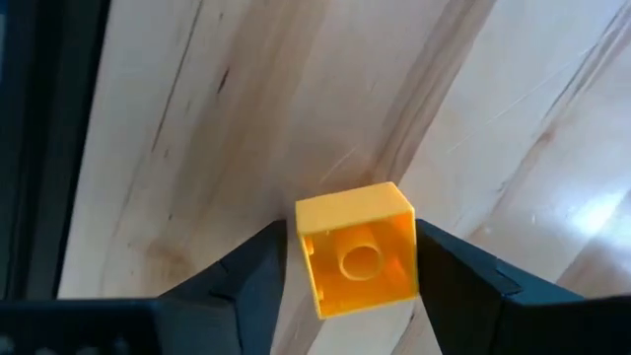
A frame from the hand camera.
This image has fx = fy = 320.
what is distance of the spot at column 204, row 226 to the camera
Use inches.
4.1 in or so.

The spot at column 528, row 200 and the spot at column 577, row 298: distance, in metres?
Estimated: 0.066 m.

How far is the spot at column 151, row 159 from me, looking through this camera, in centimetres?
Estimated at 9.5 cm.

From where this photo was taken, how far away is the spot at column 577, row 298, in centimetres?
I'd estimate 5.8 cm.

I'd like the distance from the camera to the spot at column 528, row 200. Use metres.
It's about 0.116 m away.

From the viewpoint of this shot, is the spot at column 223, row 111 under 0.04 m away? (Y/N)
N

